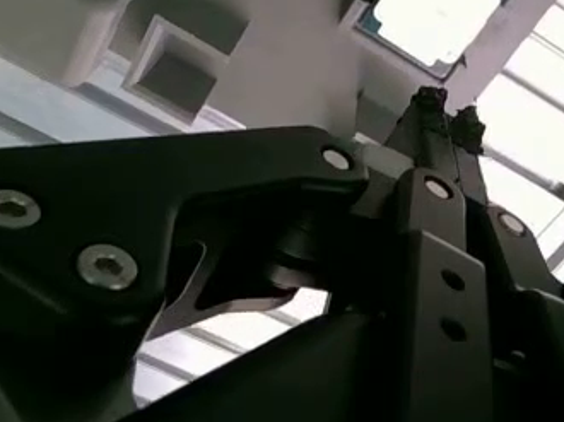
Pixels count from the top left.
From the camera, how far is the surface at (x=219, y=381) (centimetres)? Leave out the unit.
7.3
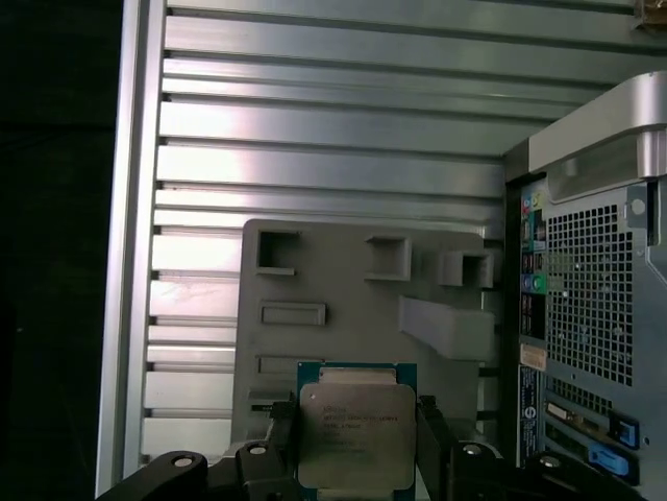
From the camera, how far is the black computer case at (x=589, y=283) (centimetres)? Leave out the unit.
28.4
